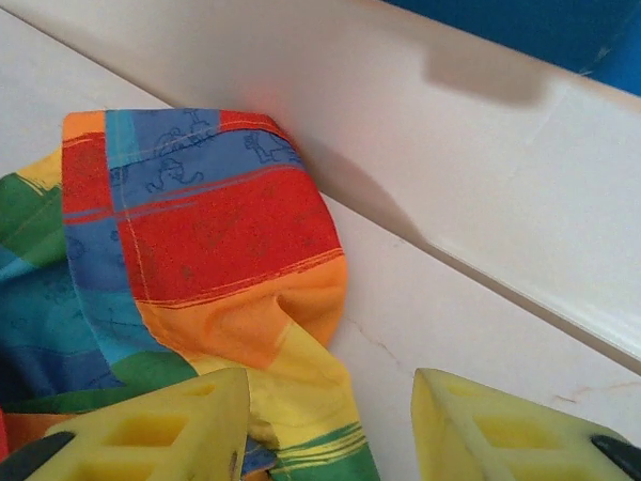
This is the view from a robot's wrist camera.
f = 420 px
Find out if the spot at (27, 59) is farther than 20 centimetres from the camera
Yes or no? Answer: yes
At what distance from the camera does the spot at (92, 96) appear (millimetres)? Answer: approximately 324 millimetres
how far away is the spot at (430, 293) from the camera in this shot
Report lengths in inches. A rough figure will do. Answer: approximately 9 inches
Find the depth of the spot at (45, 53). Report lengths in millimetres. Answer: approximately 354 millimetres
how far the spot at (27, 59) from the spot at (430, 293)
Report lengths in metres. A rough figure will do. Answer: approximately 0.37 metres
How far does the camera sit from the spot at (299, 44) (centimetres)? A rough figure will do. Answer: approximately 21 centimetres
